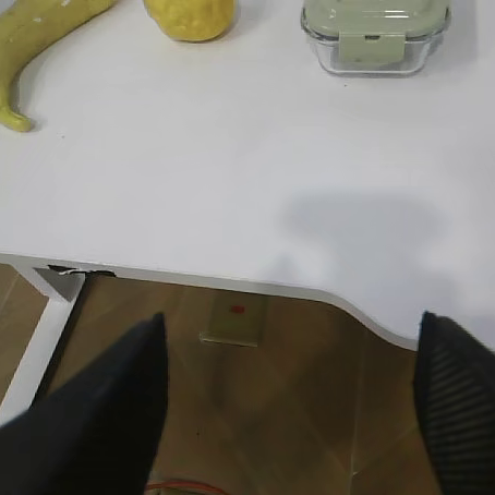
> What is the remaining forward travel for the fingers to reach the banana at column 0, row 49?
Close to 14.7 in.
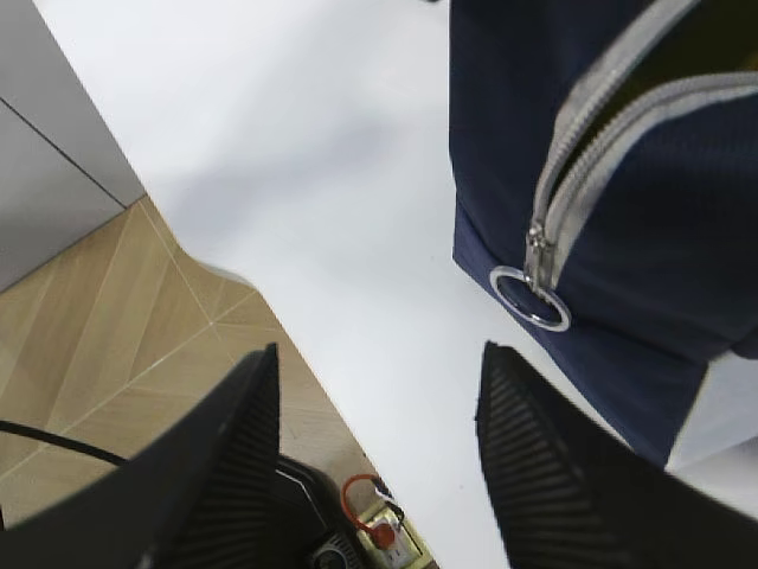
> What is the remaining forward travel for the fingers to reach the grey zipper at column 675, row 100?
Close to 0.4 in.
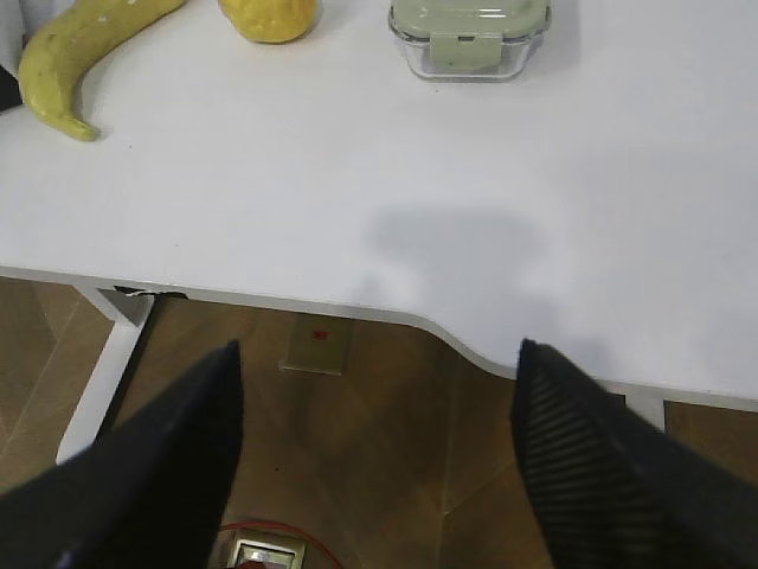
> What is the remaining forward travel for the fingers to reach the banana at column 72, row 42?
Close to 15.1 in.
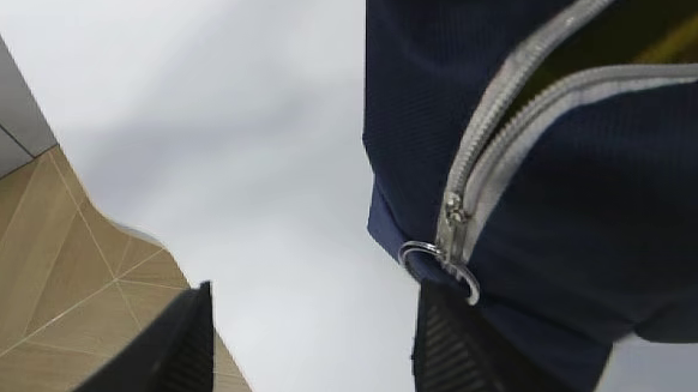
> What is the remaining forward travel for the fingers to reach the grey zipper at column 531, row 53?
Close to 1.1 in.
